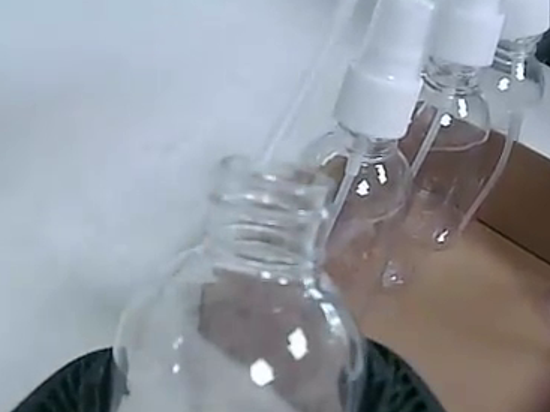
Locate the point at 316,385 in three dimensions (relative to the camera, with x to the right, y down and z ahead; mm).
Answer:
(7, 31, 117)

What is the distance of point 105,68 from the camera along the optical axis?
42.5 centimetres

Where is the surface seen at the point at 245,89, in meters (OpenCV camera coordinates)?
(-0.019, -0.074, 0.438)

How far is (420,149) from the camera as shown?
10.98 inches

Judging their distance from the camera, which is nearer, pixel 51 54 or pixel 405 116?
pixel 405 116

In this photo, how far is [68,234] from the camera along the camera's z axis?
12.43 inches

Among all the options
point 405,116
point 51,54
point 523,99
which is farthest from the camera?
point 51,54

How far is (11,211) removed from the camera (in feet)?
1.046

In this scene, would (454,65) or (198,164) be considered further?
(198,164)

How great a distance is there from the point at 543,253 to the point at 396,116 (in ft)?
0.591

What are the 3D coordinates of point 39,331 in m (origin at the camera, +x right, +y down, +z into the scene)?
(-0.098, 0.052, 0.274)

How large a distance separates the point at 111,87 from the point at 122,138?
5.1 centimetres

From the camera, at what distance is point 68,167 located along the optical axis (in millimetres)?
350

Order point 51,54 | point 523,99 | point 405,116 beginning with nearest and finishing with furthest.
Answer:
point 405,116 → point 523,99 → point 51,54

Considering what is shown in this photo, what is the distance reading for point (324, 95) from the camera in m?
0.454

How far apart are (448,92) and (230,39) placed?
24.9 cm

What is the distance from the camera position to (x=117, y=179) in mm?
351

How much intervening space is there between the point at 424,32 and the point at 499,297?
18.0 centimetres

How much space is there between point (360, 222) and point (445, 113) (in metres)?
0.063

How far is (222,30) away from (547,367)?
308 mm

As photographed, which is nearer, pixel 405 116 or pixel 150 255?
pixel 405 116

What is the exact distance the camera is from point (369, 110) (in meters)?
0.214

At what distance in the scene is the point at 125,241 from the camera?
12.55 inches
